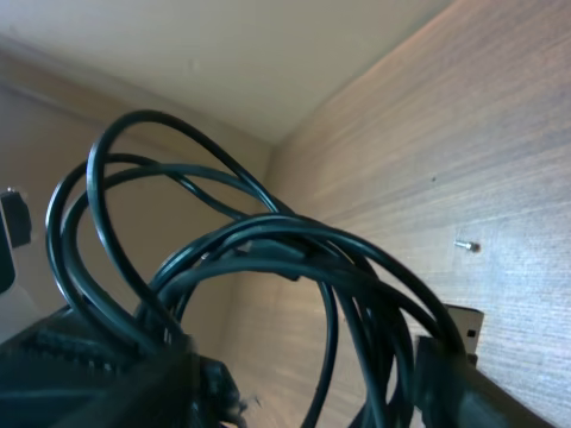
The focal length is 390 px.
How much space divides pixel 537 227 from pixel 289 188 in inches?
20.55

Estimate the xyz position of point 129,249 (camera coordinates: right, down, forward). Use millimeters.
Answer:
(-314, 71, 798)

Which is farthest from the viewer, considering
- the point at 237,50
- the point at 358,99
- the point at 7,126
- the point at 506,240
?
the point at 7,126

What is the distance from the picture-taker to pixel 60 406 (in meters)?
0.12

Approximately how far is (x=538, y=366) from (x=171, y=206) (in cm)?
73.8

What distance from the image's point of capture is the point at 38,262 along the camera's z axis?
2.399ft

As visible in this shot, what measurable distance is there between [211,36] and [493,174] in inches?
19.46

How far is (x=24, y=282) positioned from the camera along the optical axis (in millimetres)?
719

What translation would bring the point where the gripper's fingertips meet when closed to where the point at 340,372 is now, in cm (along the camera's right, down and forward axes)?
(5.4, 13.6, 31.6)

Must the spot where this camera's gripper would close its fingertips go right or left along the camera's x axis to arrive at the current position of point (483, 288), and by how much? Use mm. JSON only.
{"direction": "right", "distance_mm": 144}

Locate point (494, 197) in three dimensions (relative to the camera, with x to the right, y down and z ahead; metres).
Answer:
(0.168, -0.013, 0.298)

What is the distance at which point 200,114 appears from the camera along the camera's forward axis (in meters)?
0.87

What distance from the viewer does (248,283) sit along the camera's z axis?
2.624ft

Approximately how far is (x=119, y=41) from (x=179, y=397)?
74.4 centimetres

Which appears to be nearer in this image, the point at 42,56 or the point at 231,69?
the point at 231,69

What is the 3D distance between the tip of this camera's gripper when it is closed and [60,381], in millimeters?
81

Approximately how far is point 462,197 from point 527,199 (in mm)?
63

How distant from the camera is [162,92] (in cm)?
82.4

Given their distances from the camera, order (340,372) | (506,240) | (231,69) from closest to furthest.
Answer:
(506,240) → (340,372) → (231,69)

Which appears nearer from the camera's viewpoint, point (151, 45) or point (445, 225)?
point (445, 225)

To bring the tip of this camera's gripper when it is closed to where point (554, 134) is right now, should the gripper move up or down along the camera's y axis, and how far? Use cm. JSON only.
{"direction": "up", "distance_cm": 9.2}

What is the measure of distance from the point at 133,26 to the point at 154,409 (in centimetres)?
69.9

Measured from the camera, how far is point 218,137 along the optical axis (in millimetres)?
885

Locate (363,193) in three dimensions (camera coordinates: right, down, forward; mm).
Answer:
(100, -27, 489)

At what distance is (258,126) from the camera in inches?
34.00

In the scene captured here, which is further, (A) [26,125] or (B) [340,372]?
(A) [26,125]

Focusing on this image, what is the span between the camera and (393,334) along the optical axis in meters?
0.10
